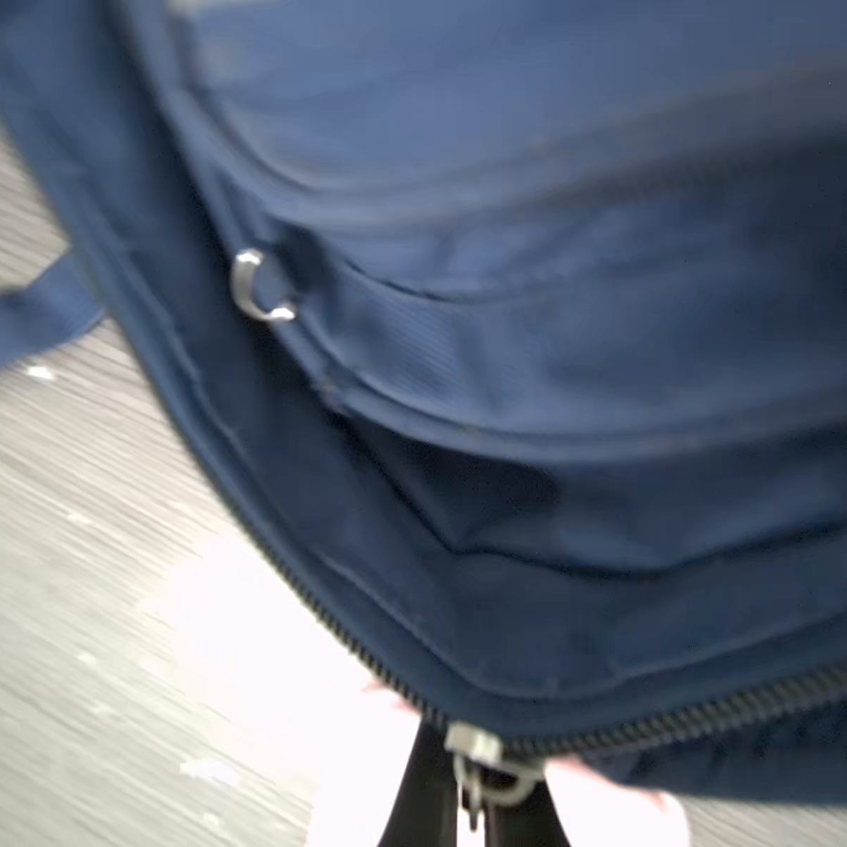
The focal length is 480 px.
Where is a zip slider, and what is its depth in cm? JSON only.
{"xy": [481, 754], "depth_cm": 7.1}
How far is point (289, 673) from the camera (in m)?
0.15
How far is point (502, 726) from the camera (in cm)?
8.0
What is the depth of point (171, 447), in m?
0.15
